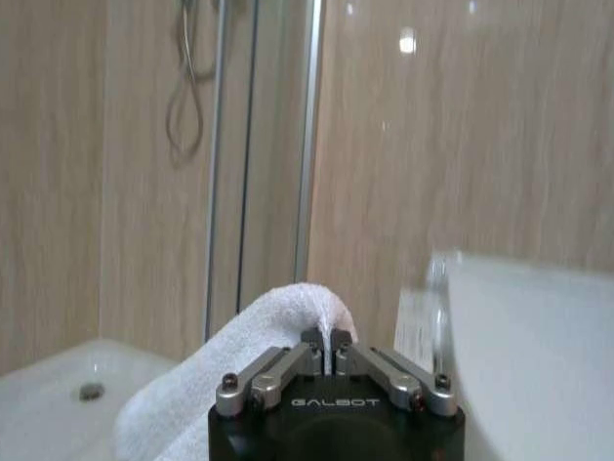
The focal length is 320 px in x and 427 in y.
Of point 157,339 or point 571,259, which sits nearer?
point 571,259

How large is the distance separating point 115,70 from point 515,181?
4.384 ft

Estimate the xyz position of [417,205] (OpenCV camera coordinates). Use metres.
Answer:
(0.313, -0.052, 0.895)

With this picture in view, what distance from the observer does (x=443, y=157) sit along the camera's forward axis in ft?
2.868

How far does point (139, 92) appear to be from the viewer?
113.6cm

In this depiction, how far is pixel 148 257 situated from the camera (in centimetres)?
113.6

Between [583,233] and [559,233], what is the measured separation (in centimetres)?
4.9

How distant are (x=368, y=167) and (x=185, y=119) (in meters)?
0.633

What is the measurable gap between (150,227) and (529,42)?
1.227 m

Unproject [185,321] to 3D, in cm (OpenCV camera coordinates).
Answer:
(-42.1, 23.9, 109.9)

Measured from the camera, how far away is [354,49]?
93.5 centimetres

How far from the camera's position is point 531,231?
81.0 cm

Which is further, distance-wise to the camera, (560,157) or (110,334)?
(110,334)

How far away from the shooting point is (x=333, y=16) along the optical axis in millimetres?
948

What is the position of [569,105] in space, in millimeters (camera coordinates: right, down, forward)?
(655, -232, 781)

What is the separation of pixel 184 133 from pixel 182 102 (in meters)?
0.081

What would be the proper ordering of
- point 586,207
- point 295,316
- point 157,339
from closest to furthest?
point 295,316, point 586,207, point 157,339

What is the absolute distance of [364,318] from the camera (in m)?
0.932

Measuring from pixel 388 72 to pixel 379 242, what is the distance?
0.368 m

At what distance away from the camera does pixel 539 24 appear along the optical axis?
797 mm

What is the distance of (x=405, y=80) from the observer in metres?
0.898

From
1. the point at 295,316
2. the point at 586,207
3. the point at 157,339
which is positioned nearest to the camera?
the point at 295,316

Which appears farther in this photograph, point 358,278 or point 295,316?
point 358,278
